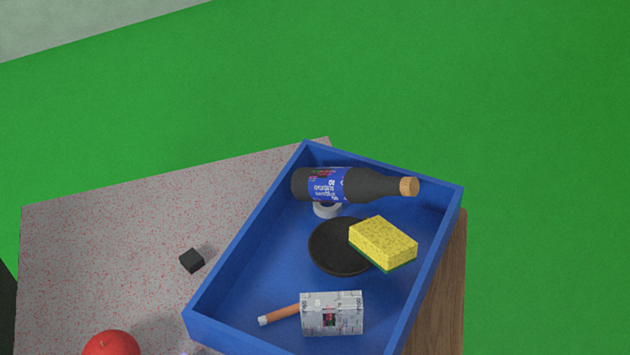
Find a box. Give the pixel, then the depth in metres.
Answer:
(331, 313), 0.901 metres

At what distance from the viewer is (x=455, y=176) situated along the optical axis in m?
2.215

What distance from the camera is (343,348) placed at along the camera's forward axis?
3.059 ft

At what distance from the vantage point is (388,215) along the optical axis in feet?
3.620

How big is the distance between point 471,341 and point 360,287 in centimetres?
90.4

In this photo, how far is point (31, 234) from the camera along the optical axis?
111.6 cm

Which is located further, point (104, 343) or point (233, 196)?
point (233, 196)

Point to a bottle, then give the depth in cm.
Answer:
(349, 184), 100.2 cm

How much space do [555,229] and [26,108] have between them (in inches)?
82.74

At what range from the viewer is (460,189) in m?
1.043

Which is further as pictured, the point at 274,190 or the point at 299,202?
the point at 299,202

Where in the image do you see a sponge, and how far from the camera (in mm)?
(382, 244), 949 mm

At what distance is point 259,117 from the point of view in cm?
247.9

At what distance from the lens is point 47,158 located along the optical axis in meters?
2.375

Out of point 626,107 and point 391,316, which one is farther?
point 626,107

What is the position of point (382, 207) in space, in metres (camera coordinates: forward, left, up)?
(1.117, -0.120, -0.053)

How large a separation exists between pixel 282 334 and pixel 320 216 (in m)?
0.237

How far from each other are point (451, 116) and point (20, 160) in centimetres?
166.0

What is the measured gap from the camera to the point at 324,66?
8.827ft

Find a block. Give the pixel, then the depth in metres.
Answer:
(192, 260), 1.036 metres

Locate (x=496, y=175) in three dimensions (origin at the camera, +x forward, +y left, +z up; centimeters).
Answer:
(220.9, -64.2, 0.6)
